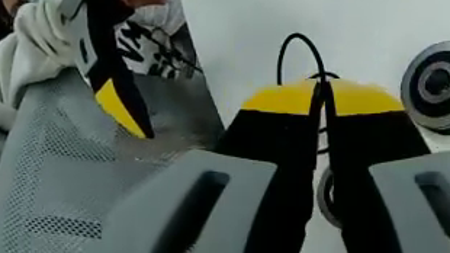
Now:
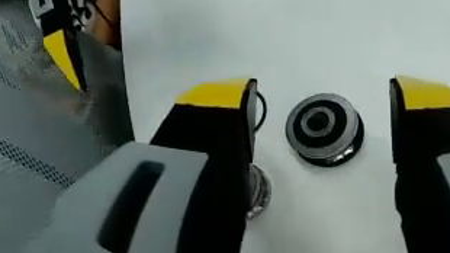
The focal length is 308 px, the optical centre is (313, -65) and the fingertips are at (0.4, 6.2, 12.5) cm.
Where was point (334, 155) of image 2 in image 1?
out of view
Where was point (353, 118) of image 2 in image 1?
out of view
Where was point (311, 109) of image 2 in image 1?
[426, 68]
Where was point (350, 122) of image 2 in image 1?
out of view
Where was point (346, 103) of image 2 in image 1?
out of view
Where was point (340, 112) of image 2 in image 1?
out of view
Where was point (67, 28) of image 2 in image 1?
[119, 74]
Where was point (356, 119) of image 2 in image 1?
out of view
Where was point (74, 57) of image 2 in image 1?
[132, 103]
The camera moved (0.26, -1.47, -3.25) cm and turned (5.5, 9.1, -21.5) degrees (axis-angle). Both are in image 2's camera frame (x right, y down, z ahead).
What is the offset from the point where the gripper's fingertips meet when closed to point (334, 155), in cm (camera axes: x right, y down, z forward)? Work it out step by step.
Same point in image 1: out of view, so can't triangulate
Depth ≈ 13.3 cm
Right of the camera ≈ 1.1 cm
Down from the camera ≈ 11.6 cm
Offset = (right, down, depth) - fingertips = (1.1, 11.6, 13.3) - (0.4, 6.2, 12.5) = (0.7, 5.4, 0.8) cm
Between the fingers? no
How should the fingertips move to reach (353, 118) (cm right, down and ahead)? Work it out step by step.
Same point in image 1: out of view, so can't triangulate
Depth ≈ 14.4 cm
Right of the camera ≈ 2.1 cm
Down from the camera ≈ 9.8 cm
Offset = (right, down, depth) - fingertips = (2.1, 9.8, 14.4) - (0.4, 6.2, 12.5) = (1.7, 3.6, 1.9) cm
Between the fingers? no
